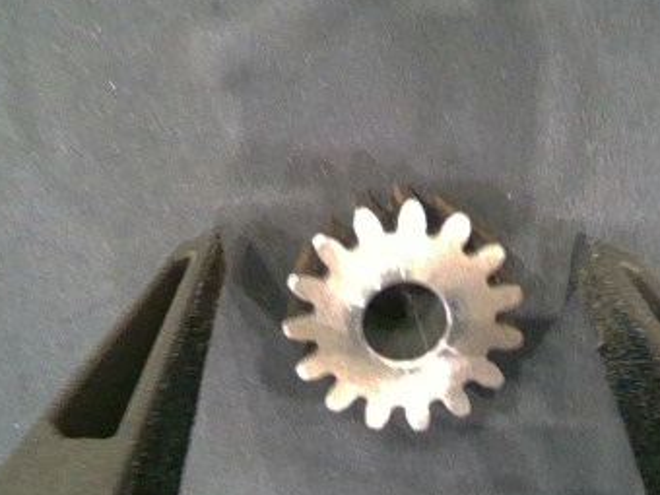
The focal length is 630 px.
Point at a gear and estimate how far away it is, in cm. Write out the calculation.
Position in the image: (402, 330)
Edges: (368, 209), (432, 400)
Apparent size = sqrt((432 - 368)^2 + (400 - 209)^2) = 201 px
Physical size ≈ 3.7 cm
Distance = focal length * physical size / apparent size = 630 * 3.7 / 201 = 11.6 cm
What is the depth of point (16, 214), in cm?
13.0
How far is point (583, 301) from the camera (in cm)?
13.9
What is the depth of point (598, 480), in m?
0.151
